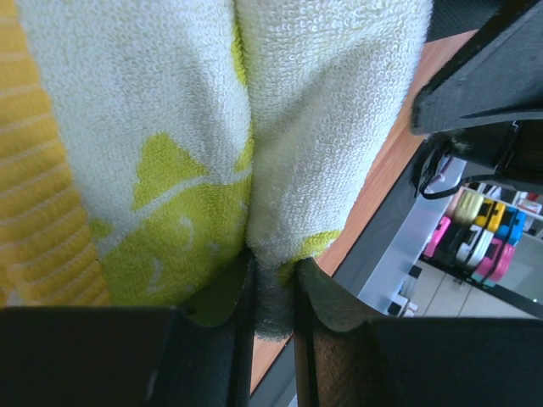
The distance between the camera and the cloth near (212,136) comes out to 10cm.
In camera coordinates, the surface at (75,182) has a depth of 8cm.
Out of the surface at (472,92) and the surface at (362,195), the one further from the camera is the surface at (362,195).
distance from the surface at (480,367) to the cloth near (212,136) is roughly 8cm
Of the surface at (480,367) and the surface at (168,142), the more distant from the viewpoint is the surface at (168,142).
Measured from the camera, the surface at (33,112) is 6cm away.
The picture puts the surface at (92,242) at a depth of 9cm.
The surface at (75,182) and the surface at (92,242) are 2cm apart.
